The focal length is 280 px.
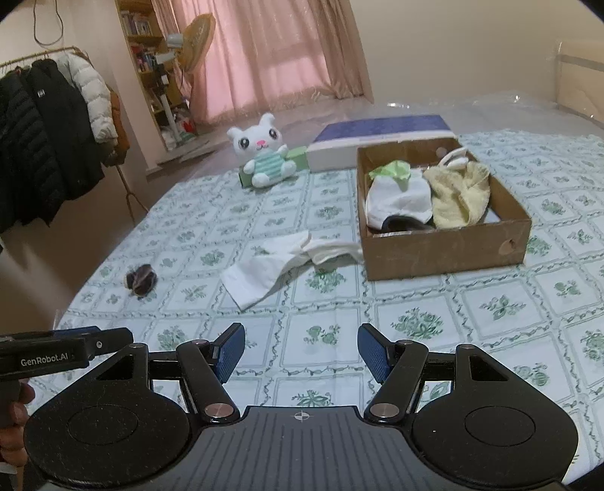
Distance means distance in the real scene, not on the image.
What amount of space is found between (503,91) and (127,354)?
180.1 cm

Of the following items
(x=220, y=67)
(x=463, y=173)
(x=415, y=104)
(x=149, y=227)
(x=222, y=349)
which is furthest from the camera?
(x=220, y=67)

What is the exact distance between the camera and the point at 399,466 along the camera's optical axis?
43 millimetres

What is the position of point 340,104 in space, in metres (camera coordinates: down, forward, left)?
(-0.978, 1.567, -0.244)

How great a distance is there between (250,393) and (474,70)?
66.02 inches

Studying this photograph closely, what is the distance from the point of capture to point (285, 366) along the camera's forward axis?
27.2cm

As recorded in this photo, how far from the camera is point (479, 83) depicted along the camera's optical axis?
3.487ft

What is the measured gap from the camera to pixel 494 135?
0.61 m

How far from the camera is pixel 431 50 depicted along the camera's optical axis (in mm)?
1016

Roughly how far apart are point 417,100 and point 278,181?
1015mm

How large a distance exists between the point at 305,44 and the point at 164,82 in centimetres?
105.7

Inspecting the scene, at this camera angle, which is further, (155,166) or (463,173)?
(155,166)

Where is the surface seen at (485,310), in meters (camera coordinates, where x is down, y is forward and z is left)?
(0.052, 0.249, -0.193)

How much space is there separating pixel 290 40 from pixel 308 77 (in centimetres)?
34.0

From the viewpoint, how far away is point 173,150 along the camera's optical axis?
1646 millimetres

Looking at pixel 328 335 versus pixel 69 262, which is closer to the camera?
pixel 328 335

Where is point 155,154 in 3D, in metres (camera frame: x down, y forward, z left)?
(-0.738, 1.676, 1.012)

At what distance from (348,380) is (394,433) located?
0.20 meters

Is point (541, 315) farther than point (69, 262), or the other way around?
point (69, 262)

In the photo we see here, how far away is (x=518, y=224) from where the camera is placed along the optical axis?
24.9 cm

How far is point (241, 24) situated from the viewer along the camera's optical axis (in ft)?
5.13

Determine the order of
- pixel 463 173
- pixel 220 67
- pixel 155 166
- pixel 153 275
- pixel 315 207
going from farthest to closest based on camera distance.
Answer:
pixel 220 67 → pixel 155 166 → pixel 315 207 → pixel 153 275 → pixel 463 173

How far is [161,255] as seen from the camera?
0.53m
